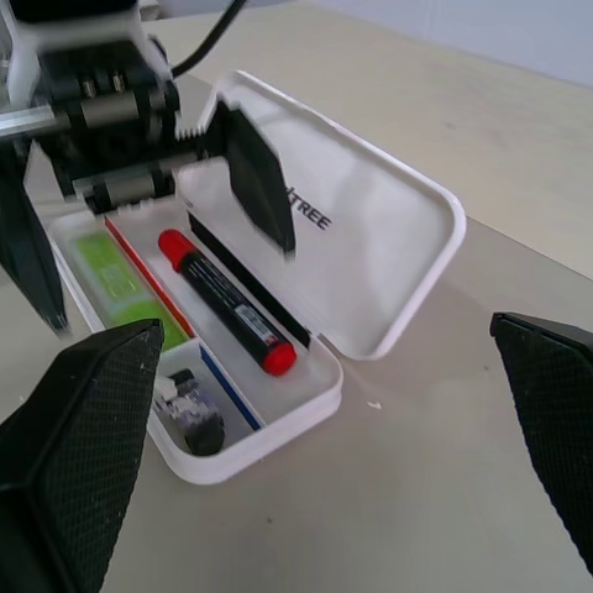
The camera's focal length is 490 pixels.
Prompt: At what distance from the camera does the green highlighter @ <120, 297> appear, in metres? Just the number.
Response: 0.263

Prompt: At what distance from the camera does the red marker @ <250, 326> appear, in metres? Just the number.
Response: 0.244

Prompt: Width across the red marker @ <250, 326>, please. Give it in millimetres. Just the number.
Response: 17

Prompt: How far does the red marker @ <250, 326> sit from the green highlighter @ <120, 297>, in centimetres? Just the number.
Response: 7.6

